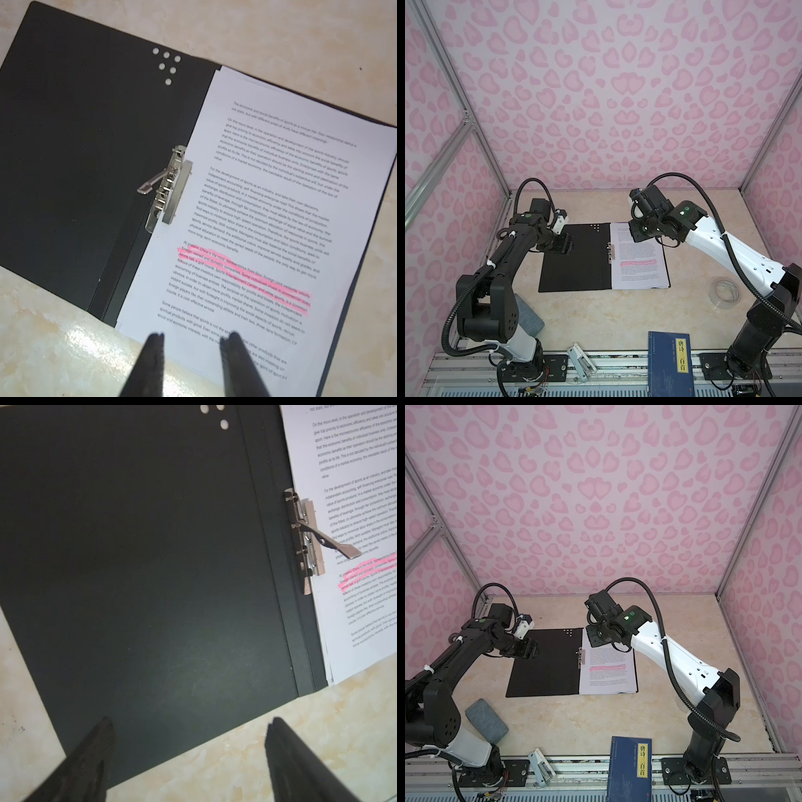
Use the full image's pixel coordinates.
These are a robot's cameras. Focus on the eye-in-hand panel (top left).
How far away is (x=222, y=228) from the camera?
1.078 ft

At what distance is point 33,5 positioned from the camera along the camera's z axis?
380 mm

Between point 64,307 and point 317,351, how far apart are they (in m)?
0.276

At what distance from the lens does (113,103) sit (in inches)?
14.03

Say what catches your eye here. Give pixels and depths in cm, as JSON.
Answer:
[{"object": "metal clip", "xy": [167, 186], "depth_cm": 33.5}, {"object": "files", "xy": [266, 214], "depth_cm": 32.7}]

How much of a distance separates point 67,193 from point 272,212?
0.789 feet

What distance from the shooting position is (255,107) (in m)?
0.338

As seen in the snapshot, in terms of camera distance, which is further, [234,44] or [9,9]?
[9,9]

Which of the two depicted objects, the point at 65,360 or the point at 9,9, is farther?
the point at 9,9

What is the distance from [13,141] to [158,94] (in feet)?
0.629

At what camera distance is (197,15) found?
0.359 meters

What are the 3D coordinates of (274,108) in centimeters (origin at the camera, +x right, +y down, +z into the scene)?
(8.7, -9.7, 33.7)

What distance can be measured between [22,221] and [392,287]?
16.38 inches

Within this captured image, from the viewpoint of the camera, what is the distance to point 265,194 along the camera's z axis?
32.9 cm

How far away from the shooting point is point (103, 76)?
36.1cm

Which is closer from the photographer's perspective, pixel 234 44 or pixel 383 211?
pixel 383 211

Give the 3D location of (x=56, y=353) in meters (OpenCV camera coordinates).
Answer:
(-0.158, 0.161, 0.336)

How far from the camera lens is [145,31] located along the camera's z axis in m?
0.363
